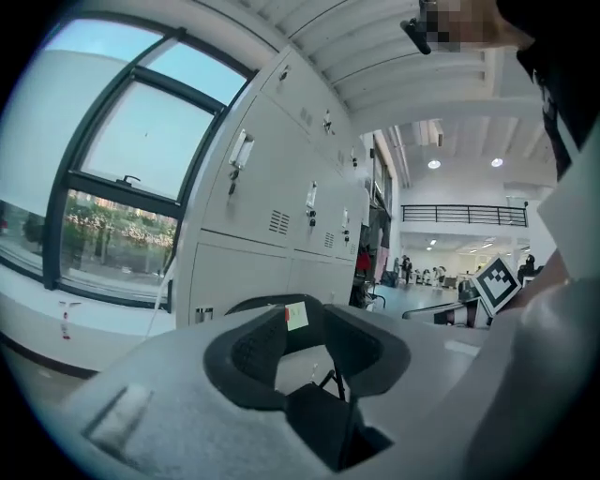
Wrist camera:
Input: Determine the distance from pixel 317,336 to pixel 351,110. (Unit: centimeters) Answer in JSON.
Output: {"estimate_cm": 235.6}
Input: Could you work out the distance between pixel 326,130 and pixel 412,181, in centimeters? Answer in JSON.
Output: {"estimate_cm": 724.4}
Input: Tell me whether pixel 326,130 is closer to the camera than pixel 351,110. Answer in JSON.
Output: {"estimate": true}
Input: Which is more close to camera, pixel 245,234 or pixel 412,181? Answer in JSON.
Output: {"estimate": "pixel 245,234"}
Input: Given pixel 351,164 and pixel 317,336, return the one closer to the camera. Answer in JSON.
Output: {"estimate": "pixel 317,336"}
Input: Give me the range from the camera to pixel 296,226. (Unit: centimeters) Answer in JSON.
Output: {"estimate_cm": 47.3}
